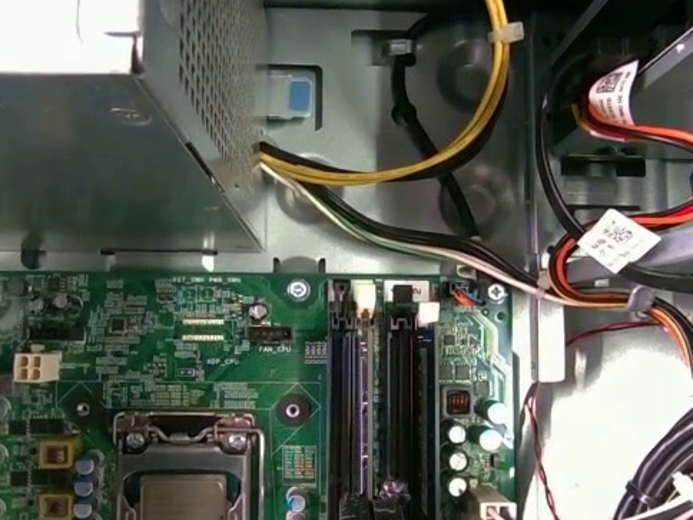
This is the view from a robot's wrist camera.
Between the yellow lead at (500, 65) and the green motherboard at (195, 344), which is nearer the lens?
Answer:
Closer: the yellow lead
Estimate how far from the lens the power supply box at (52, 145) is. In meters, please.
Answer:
0.094 meters from the camera.
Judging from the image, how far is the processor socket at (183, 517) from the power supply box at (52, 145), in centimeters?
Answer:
Just about 14.5 centimeters.
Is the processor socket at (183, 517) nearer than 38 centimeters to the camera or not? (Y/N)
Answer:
Y
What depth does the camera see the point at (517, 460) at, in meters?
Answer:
Close to 0.212 meters.
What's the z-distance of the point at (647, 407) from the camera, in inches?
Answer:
Approximately 8.8 inches.
